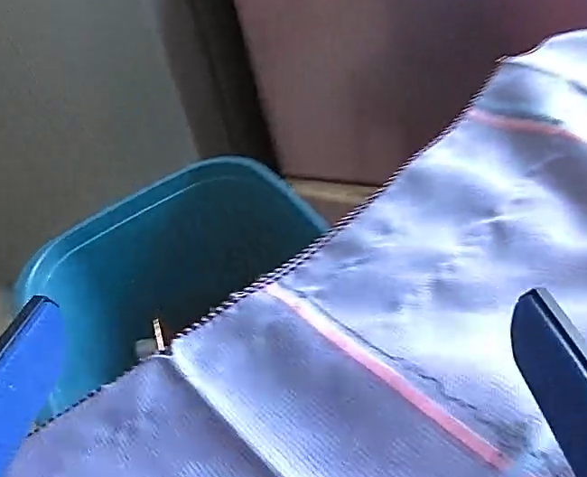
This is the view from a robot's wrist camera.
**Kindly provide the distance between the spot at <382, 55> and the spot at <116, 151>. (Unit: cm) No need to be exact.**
approx 39 centimetres

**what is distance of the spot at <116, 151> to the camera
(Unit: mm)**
Estimated at 733 millimetres.

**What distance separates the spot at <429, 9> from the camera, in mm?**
About 510 millimetres from the camera.

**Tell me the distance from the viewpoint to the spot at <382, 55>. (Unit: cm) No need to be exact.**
That's 57 centimetres.

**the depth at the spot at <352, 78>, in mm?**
610 millimetres from the camera.

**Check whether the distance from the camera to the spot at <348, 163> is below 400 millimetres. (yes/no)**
no

